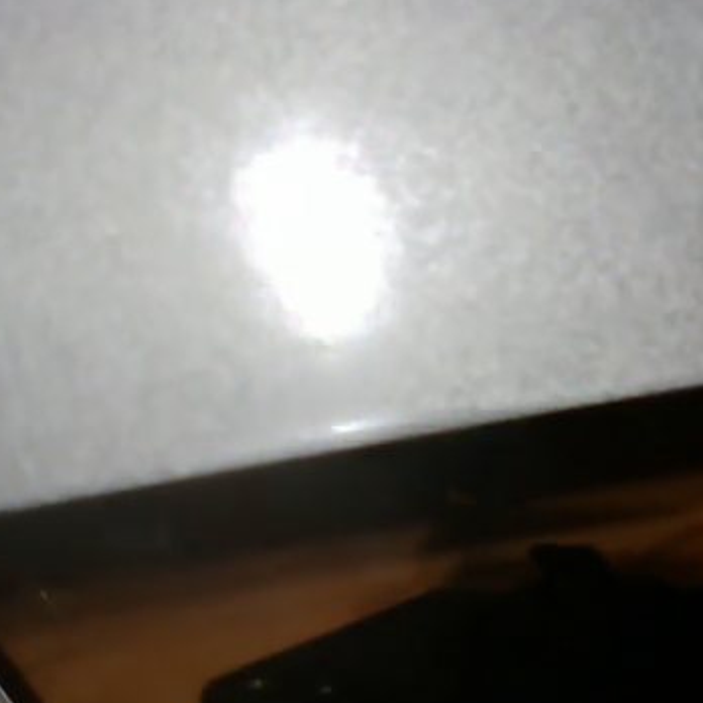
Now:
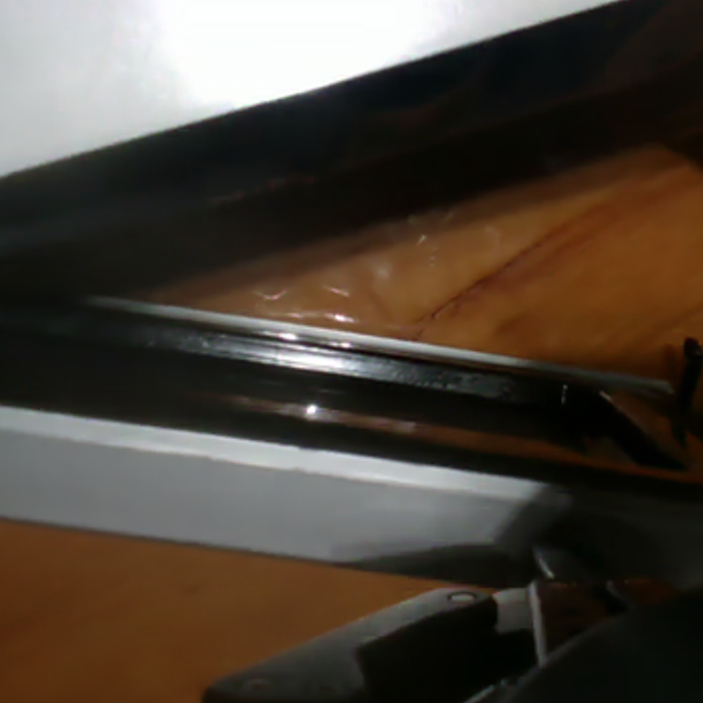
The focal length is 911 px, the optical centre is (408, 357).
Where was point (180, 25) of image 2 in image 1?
[306, 119]
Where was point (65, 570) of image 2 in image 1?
out of view
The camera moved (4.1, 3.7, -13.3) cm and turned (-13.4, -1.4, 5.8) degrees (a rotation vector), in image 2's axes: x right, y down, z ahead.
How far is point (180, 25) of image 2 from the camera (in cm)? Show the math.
Match in image 1: (306, 119)
Lens distortion: small
Without the rotation = (306, 119) rotated by (13.4, 1.4, -5.8) degrees = (283, -115)
Parallax in y = -115 - 25 = -140 px
Pixels from centre = -115 - 357 = -472 px
Depth = (focal length * move down - pixels from centre * move ahead) / parallax = (911 * 3.7 - (-472) * (-13.3)) / (-140) = (3370.7 - 6277.6) / (-140) = -2906.9 / (-140) = 20.8 cm
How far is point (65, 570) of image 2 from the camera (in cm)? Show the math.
Match in image 1: out of view, so can't triangulate
Depth by eye ~ 50.5 cm
